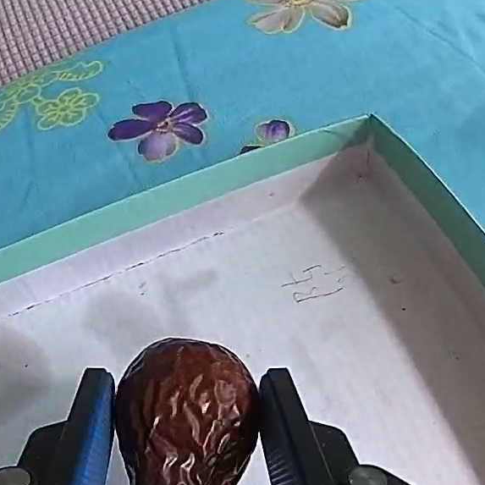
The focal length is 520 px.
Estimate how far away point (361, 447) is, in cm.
13.8
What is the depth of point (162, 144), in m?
0.23
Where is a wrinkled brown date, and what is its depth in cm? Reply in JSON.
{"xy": [186, 431], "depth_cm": 10.0}
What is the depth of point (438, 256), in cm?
16.3
